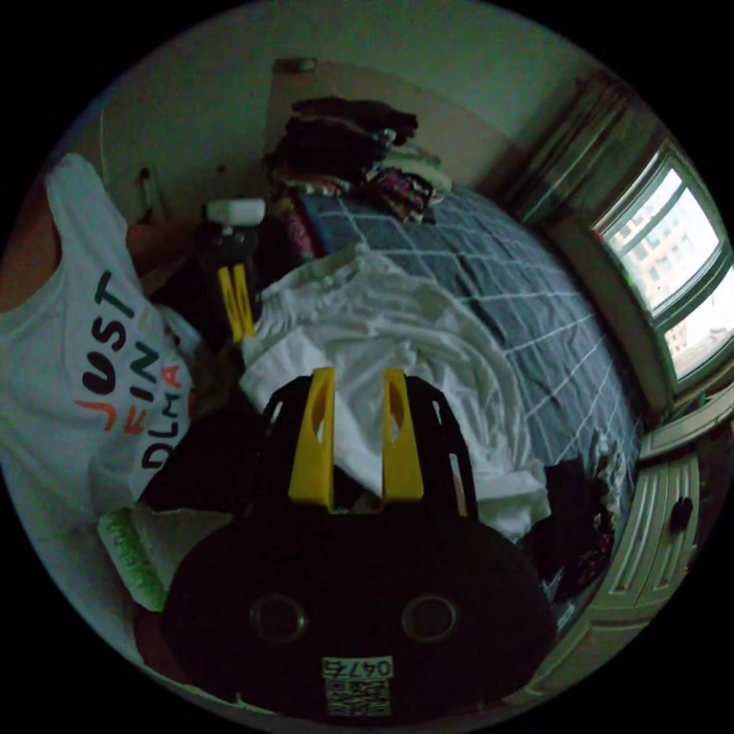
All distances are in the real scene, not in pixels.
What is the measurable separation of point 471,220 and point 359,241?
38.10 inches

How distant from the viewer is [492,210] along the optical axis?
1.386 m

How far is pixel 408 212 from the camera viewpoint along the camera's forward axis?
2.653ft

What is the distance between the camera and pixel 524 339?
2.526 feet

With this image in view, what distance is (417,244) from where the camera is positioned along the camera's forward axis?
2.533 feet

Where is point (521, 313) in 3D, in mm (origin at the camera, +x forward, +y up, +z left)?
(835, 278, -734)

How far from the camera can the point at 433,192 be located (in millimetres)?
844

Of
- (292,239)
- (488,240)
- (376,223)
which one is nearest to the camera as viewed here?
(292,239)

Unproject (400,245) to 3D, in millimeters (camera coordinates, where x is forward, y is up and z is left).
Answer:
(733, 485, -130)

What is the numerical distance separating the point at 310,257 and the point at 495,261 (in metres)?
0.964

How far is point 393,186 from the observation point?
2.443 feet

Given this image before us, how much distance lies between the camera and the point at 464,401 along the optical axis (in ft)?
1.822

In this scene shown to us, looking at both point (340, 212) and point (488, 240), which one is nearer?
point (340, 212)

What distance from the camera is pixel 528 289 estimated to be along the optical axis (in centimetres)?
95.9

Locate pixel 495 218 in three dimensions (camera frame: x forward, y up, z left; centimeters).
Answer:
(130.2, 126.8, -105.8)

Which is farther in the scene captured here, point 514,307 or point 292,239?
point 514,307

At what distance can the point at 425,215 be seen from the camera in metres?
0.858

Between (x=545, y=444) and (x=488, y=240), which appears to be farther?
(x=488, y=240)

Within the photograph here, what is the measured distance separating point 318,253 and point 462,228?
35.67 inches

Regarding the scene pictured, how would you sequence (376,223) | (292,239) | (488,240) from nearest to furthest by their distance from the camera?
(292,239) < (376,223) < (488,240)

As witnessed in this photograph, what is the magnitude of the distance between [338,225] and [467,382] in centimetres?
70.2

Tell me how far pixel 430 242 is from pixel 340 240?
0.414 metres

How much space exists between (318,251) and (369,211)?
15.60 inches
